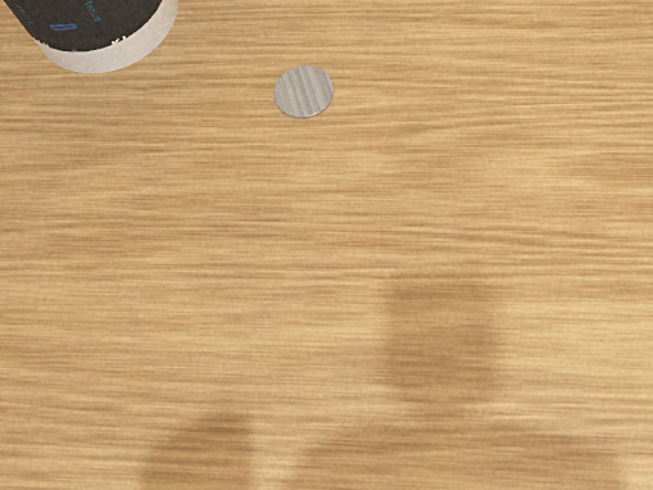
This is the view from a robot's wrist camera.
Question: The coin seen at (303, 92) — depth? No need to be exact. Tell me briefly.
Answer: It's roughly 30 centimetres from the lens.

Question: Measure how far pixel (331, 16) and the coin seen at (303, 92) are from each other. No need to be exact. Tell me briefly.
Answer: Around 4 centimetres, point to point.

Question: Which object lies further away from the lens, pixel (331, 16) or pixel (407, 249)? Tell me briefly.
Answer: Pixel (331, 16), I'd say.

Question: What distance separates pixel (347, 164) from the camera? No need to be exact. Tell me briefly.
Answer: Approximately 29 centimetres.

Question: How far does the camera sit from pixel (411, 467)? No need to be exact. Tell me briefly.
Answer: Its depth is about 25 centimetres.

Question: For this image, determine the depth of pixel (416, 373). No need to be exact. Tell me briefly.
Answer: The depth is 26 centimetres.

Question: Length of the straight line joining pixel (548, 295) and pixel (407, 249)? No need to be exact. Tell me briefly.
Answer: About 5 centimetres.

